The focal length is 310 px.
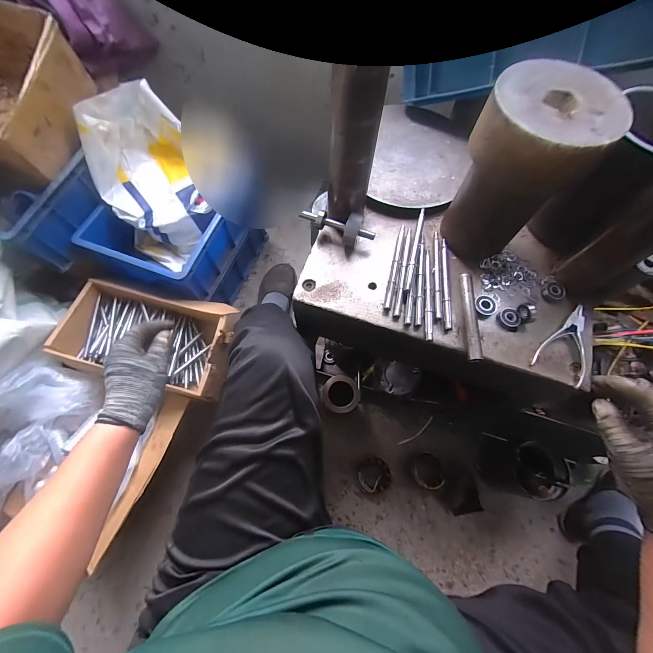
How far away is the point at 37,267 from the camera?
2.397 ft

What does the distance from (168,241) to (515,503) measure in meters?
1.081

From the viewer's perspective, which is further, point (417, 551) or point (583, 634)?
point (417, 551)

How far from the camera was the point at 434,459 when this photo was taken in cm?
77.5

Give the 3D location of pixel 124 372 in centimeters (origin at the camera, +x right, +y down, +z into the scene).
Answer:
(-25.9, 5.9, 39.8)

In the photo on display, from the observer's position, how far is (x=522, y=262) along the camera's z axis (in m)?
0.524

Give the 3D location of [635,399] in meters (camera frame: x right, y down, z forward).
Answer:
(0.327, 0.077, 0.330)

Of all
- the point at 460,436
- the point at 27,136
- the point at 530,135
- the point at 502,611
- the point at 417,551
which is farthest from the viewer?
the point at 460,436

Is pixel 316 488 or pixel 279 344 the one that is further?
pixel 316 488

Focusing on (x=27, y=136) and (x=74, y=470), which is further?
(x=27, y=136)

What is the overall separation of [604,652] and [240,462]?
0.455m

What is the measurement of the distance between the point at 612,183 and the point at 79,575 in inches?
30.94

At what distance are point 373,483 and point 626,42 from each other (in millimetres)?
907

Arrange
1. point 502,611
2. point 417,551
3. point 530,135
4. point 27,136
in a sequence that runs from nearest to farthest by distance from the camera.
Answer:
1. point 530,135
2. point 502,611
3. point 27,136
4. point 417,551

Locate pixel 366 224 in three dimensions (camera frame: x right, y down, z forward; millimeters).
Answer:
(70, -178, 547)

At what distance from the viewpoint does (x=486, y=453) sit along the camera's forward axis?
0.801m

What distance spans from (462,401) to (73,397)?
920mm

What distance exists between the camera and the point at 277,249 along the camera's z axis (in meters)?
1.040

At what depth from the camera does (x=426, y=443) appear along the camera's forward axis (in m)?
0.798

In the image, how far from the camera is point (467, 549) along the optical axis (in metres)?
0.736

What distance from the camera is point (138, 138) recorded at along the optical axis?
774mm

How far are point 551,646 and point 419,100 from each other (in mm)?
848

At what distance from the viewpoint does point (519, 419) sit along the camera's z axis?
0.743 m
